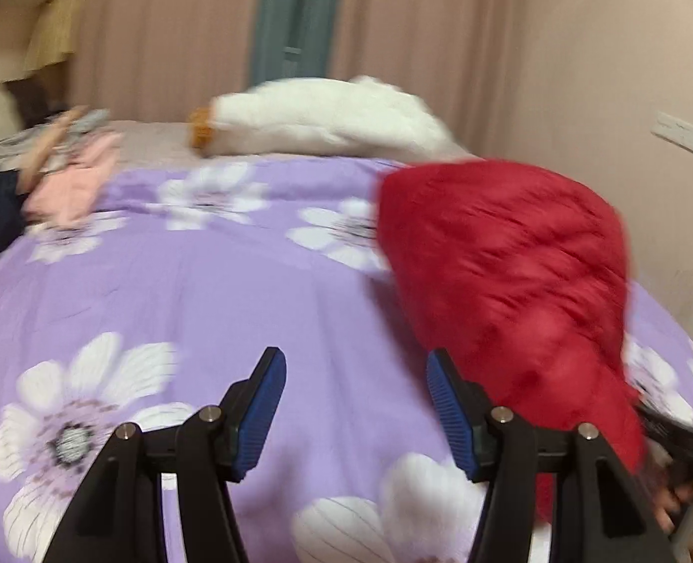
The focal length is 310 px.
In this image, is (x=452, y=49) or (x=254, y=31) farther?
(x=452, y=49)

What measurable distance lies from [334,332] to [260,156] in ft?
1.559

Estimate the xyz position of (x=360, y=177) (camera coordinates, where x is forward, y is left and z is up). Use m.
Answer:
(0.569, -0.027, 0.202)

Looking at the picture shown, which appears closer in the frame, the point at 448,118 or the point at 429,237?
the point at 429,237

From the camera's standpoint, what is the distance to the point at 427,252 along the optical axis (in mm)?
207

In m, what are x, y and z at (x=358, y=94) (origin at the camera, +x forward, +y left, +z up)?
(0.592, -0.023, 0.415)

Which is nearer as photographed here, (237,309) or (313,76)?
(237,309)

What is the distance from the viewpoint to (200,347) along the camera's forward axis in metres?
0.256

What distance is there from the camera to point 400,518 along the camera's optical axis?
0.473ft

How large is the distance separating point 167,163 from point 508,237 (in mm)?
695

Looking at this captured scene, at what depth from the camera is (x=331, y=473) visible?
0.173 m

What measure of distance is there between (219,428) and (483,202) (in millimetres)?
190

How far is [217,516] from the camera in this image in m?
0.044

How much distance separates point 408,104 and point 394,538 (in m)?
0.764

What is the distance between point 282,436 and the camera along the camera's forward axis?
19.5 cm

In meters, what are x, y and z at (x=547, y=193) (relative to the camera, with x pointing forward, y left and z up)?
(0.178, -0.142, 0.062)

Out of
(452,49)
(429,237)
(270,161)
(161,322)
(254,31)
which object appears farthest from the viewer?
(452,49)

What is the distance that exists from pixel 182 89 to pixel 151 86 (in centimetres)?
16.7

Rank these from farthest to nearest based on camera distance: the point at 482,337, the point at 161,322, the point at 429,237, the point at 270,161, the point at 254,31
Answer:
the point at 254,31, the point at 270,161, the point at 161,322, the point at 429,237, the point at 482,337

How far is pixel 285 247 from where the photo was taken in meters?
0.424

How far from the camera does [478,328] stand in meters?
0.164

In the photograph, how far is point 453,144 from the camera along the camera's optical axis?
1.098 m

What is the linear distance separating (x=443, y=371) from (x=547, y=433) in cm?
4.4
